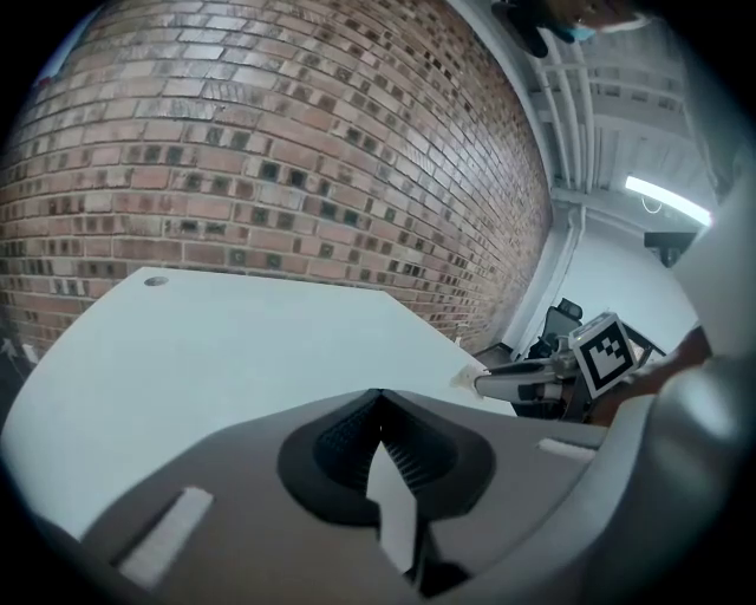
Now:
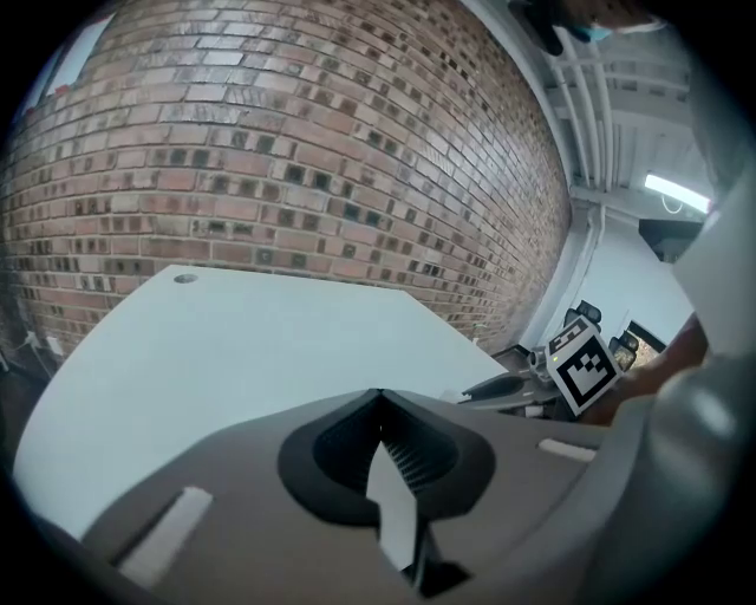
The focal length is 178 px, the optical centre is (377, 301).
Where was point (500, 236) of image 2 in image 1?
[481, 236]
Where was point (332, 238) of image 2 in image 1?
[308, 237]
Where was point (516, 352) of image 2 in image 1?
[499, 350]
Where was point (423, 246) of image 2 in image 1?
[403, 246]
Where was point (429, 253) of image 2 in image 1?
[409, 253]
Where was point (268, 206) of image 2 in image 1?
[242, 204]
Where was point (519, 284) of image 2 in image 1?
[500, 283]
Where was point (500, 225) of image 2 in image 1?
[481, 225]
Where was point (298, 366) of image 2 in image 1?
[266, 374]
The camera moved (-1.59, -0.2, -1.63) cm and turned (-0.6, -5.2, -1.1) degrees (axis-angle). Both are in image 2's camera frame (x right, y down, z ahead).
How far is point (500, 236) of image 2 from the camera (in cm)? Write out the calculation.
In image 1: (481, 236)
Lens distortion: too large to triangulate
Depth by eye ≈ 93.1 cm
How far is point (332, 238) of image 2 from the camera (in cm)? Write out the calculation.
In image 1: (308, 237)
Lens distortion: small
Without the rotation = (308, 237) rotated by (0.6, 5.2, 1.1) degrees = (327, 236)
Parallax in x = 327 - 332 = -5 px, too small to triangulate
Depth by eye ≈ 52.3 cm
